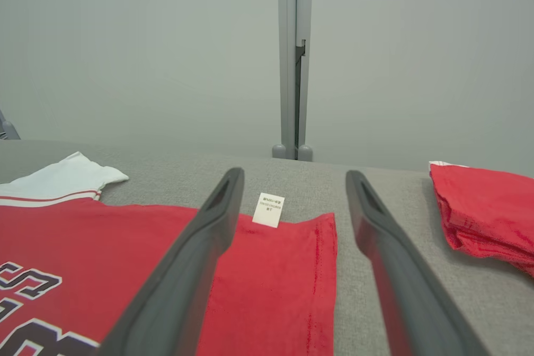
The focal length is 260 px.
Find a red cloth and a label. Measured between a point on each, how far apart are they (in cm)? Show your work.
Red cloth: pixel (518, 220), depth ≈ 22.0 cm
Label: pixel (269, 205), depth ≈ 25.8 cm
Difference in the image plane ≈ 22.1 cm
Depth difference = 25.8 - 22.0 = 3.8 cm
Distance = √(difference in the image plane² + depth difference²) = √(22.1² + 3.8²) = 22.4 cm
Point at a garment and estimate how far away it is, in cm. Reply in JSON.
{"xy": [62, 253], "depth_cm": 22.2}
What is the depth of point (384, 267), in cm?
7.0
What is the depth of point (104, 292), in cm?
19.3
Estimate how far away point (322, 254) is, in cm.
22.0
